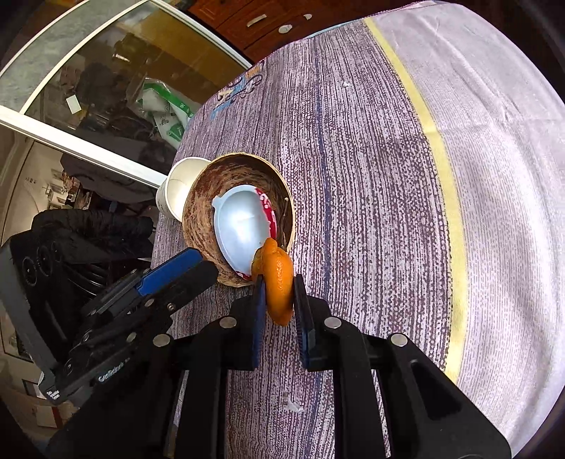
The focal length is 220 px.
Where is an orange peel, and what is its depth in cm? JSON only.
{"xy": [279, 282], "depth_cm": 10.8}
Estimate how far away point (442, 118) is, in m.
0.108
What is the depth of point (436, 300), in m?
0.094
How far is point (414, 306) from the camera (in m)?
0.101
